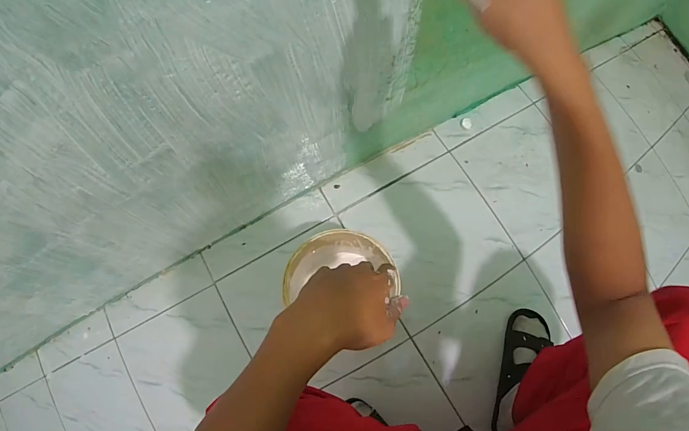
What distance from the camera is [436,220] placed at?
78.1 centimetres

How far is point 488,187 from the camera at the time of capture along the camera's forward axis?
80.0 centimetres

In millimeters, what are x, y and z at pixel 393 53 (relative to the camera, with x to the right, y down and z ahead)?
(73, -240, 521)

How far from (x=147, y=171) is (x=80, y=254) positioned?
0.23 m

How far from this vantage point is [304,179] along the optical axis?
29.64 inches

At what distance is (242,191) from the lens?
67.1cm

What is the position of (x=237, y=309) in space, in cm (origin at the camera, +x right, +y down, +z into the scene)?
(-22.2, 19.5, 74.7)

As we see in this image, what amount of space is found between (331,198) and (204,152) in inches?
14.04

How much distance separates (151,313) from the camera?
0.75 metres

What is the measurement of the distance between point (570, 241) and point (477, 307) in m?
0.47

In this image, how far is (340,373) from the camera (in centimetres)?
69.0

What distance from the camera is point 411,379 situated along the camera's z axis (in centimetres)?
68.3

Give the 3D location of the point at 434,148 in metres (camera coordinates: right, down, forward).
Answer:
(0.206, -0.152, 0.835)

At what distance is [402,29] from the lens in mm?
478

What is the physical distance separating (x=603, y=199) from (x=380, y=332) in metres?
0.22

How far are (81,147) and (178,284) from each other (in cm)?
47.9

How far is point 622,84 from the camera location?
0.88m
